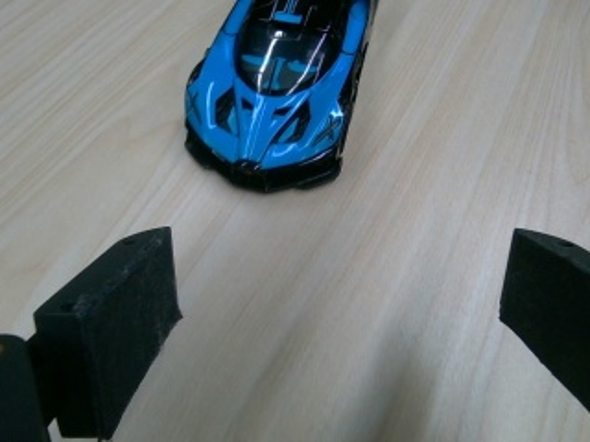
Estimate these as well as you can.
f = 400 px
Q: distance between point column 443, row 282 and point column 507, row 332? Answer in m. 0.027 m
Can you tell me whether point column 507, row 332 or point column 201, row 52 is closer to the camera? Point column 507, row 332
Depth to point column 314, row 404, please. Answer in m. 0.128 m
depth check: point column 321, row 354 vs point column 530, row 172, which is farther Point column 530, row 172
